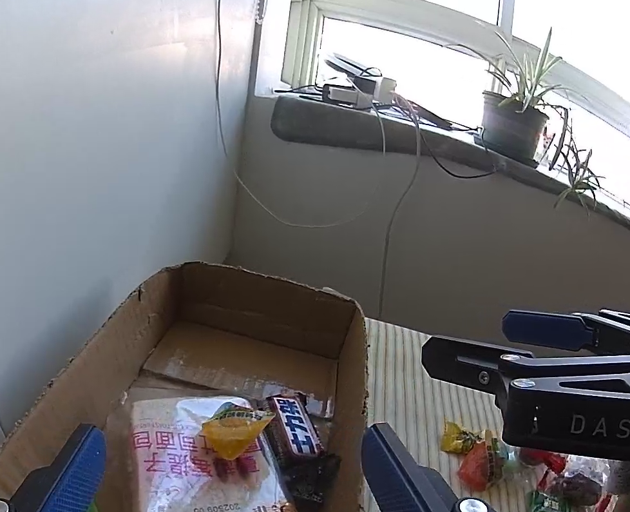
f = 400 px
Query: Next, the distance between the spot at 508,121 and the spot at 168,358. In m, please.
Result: 0.712 m
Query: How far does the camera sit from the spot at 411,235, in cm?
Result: 72.6 cm
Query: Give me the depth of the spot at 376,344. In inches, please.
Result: 15.1 in
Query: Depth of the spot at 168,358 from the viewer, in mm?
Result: 290 mm
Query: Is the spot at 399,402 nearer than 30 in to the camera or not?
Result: Yes
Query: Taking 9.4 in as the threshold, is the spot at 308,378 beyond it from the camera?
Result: Yes
